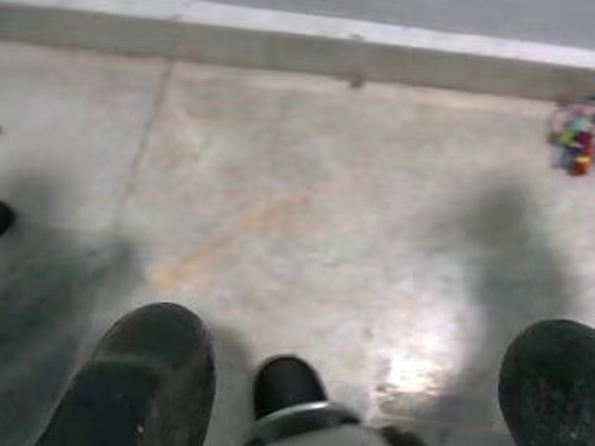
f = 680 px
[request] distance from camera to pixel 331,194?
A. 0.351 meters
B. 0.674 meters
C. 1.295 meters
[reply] B
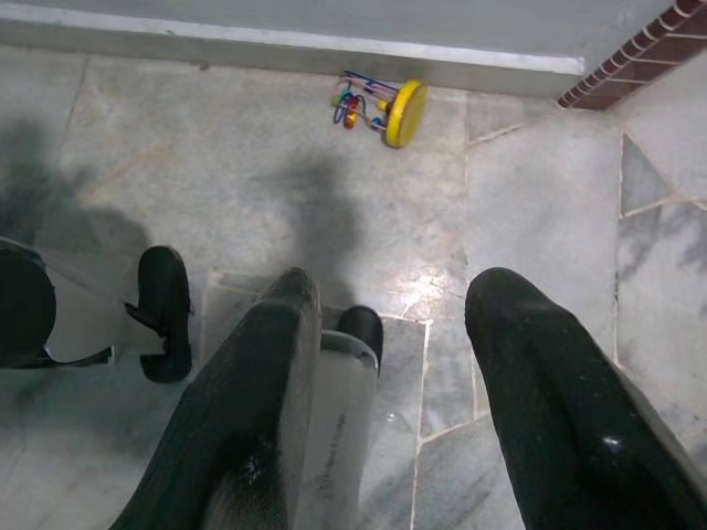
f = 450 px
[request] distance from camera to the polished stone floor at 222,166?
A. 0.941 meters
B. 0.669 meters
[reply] B
